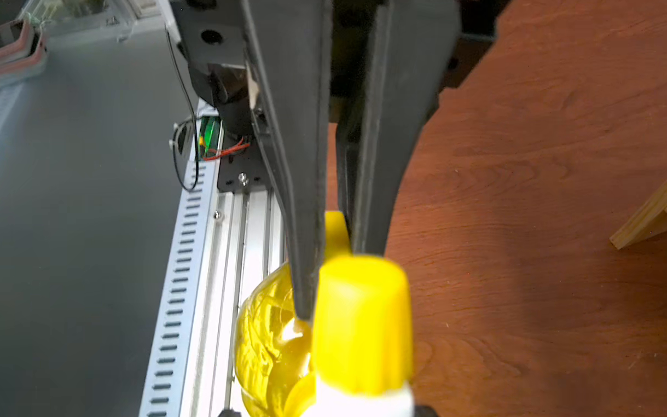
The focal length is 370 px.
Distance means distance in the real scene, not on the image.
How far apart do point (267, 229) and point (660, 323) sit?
374 millimetres

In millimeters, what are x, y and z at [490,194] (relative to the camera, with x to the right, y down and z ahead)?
(167, -13, 396)

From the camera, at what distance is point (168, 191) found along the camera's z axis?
46.9 cm

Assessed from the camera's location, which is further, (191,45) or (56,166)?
(56,166)

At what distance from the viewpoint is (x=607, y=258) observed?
0.34 m

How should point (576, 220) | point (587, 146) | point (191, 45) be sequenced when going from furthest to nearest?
point (587, 146) > point (576, 220) > point (191, 45)

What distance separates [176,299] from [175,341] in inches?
1.71

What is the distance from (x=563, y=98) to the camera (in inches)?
17.50

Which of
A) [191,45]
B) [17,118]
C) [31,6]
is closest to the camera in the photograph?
[191,45]

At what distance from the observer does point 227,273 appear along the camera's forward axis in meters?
0.40

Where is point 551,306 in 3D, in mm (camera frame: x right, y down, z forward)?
(196, 83, 331)

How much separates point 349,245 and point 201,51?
7.1 cm

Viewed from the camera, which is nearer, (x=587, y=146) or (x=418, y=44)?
(x=418, y=44)

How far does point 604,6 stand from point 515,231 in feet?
1.18

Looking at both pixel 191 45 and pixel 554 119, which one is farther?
pixel 554 119

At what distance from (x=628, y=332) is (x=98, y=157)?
64.3cm

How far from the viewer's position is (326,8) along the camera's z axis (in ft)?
0.29

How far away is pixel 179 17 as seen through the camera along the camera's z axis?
3.90 inches

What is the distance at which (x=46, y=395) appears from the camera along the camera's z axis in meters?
0.36

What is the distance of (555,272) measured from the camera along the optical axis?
34.6cm

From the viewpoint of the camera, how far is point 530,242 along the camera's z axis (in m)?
0.36

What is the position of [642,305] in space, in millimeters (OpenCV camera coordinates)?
(268, 79, 321)

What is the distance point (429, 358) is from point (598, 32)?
45.7 cm
